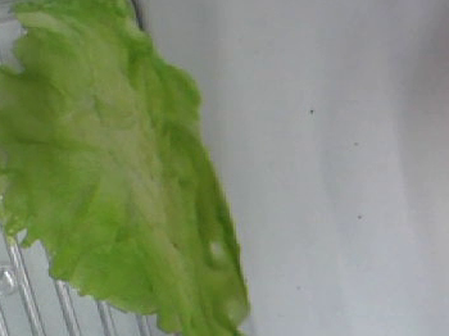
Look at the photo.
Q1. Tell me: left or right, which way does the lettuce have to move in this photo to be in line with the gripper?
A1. right

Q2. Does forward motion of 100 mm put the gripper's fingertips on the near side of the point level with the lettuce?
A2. no

